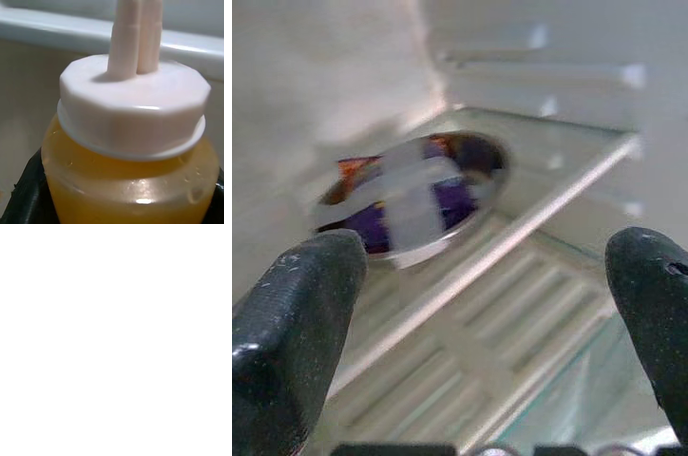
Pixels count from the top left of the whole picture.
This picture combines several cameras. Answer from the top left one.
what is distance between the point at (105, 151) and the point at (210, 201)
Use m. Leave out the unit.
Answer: 0.038
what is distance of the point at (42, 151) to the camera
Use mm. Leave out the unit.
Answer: 63
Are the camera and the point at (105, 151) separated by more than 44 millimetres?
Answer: yes
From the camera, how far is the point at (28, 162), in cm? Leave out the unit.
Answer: 6.3
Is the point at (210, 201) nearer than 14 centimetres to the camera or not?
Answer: yes
